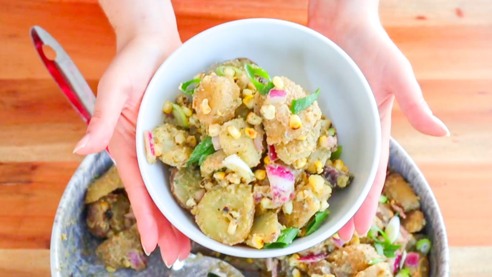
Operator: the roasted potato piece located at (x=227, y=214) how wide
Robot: About 0.043 m.
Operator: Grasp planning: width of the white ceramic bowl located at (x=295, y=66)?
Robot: Around 0.170 m, I'd say.
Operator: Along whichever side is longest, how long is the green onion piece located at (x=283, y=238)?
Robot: Maybe 0.025 m.
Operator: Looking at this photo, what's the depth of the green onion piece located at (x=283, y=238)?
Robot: 0.433 m or so.
